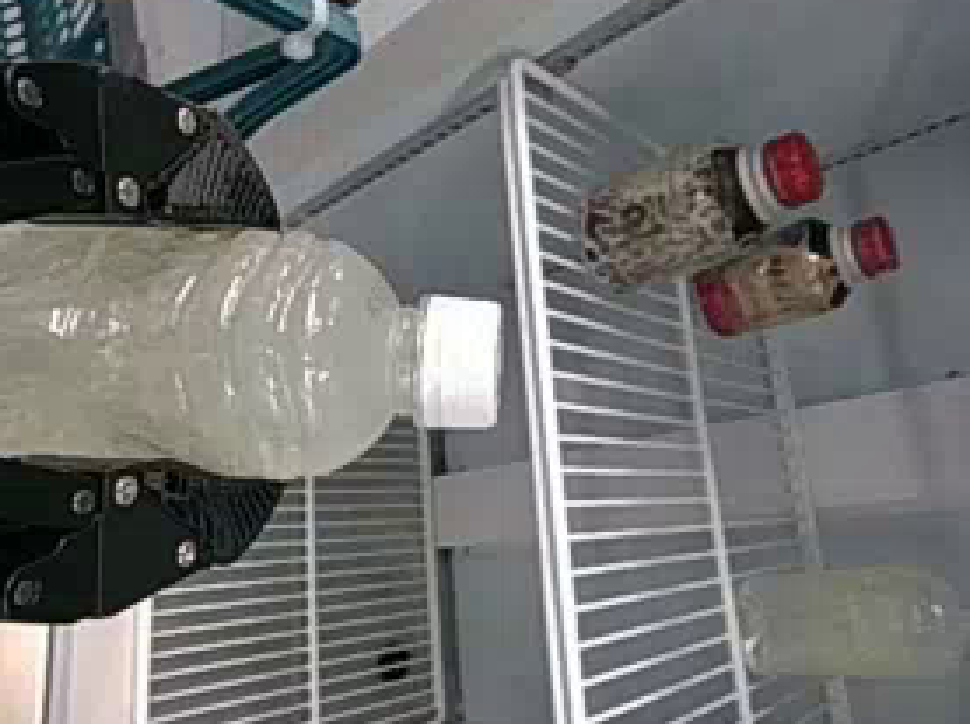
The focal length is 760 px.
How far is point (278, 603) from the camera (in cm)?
77.5
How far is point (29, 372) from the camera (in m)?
0.14
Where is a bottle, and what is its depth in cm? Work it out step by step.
Pixel: (215, 348)
Edges: (192, 461), (198, 231)
Size in the image = √((198 - 192)² + (461 - 231)²) = 230 px
True size ≈ 4.5 cm
Distance from the camera = focal length · true size / size in the image = 760 · 4.5 / 230 = 14.9 cm
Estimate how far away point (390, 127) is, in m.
0.52
